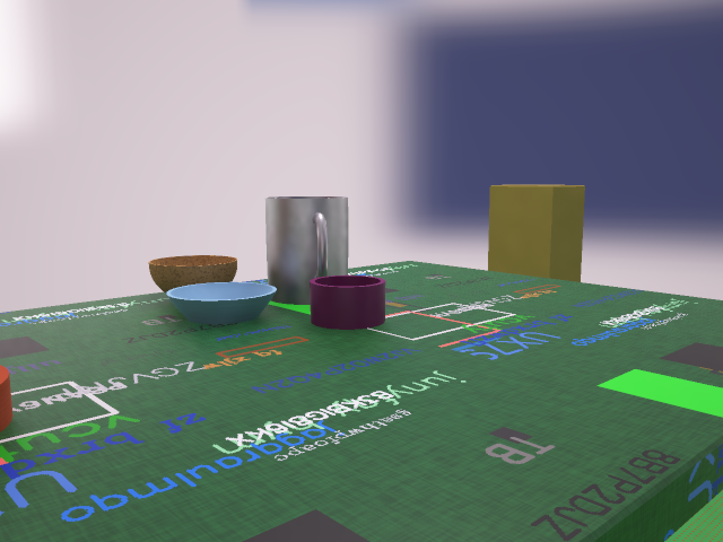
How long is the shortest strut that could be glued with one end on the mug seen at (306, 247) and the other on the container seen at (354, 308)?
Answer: About 0.023 m.
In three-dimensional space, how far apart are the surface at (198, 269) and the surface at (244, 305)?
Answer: About 0.110 m.
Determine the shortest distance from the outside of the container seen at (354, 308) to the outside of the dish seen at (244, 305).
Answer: About 0.034 m.
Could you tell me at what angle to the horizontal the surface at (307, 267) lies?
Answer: About 89°.
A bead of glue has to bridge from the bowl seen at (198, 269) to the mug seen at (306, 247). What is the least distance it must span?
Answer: About 0.032 m.
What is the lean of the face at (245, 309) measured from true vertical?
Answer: About 37°.
